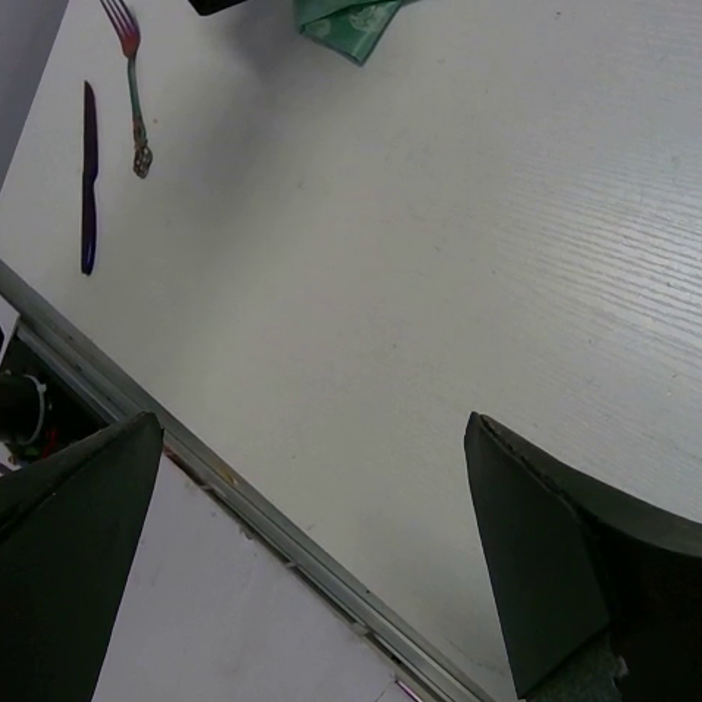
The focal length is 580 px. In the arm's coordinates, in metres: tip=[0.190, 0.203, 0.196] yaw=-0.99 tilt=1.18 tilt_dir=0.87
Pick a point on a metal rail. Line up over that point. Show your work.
Metal rail: pixel (234, 492)
Going straight down, the gripper lands at: (527, 451)
Error right in the image ≈ -0.209 m
Error up in the image ≈ -0.025 m
Image right, in the arm's axes = (cos(yaw), sin(yaw)) = (cos(-0.99), sin(-0.99)) = (0.549, -0.836)
Image up, in the arm's axes = (-sin(yaw), cos(yaw)) = (0.836, 0.549)
Move = error right × image right + error up × image up = -0.209 × (0.549, -0.836) + (-0.025) × (0.836, 0.549) = (-0.136, 0.161) m
New position = tip + move = (0.190, 0.203) + (-0.136, 0.161) = (0.054, 0.364) m
Distance to move = √((-0.136)² + 0.161²) = 0.211 m
Lined up before the move (within 0.02 m)? 0.211 ≥ 0.02, so no
